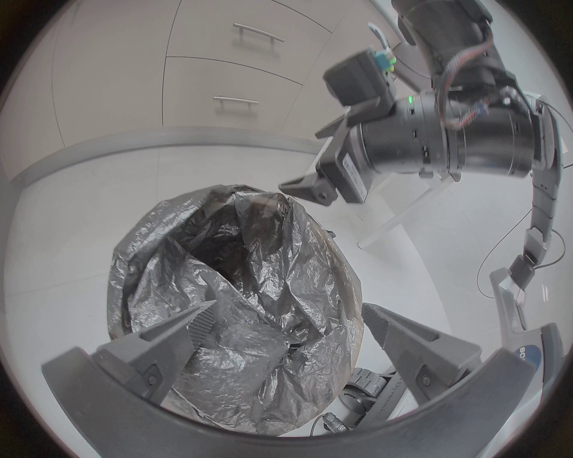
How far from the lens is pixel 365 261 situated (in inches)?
23.22

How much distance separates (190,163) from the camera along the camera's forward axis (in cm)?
46.6

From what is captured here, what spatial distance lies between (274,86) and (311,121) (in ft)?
0.83

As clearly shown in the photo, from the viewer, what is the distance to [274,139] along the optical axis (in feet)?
2.19

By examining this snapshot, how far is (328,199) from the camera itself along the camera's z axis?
120 millimetres

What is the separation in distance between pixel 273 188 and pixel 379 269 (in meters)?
0.56

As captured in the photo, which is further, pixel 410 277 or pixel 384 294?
pixel 410 277

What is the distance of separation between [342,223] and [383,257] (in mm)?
272

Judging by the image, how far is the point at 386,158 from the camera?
92mm

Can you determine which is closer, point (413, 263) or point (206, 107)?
point (206, 107)

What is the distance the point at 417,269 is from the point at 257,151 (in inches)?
45.54

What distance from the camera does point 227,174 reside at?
512 millimetres

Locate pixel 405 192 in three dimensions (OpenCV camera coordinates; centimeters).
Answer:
(82.5, -25.9, 89.6)

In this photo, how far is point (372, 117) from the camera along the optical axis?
0.08m

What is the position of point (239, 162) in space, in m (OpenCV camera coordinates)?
(-0.188, -0.262, 0.566)

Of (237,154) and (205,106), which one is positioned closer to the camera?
(205,106)

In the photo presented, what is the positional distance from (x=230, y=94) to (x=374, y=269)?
0.84 m

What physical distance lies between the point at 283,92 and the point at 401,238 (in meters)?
1.03

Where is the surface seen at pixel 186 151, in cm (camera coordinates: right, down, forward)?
(-38.0, -29.3, 48.3)

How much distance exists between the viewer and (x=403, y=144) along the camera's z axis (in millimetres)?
78

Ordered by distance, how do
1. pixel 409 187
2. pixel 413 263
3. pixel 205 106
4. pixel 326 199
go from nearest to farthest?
pixel 326 199
pixel 205 106
pixel 413 263
pixel 409 187

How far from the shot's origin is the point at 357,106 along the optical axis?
8.8 centimetres

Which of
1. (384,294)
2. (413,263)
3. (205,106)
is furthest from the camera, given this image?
(413,263)
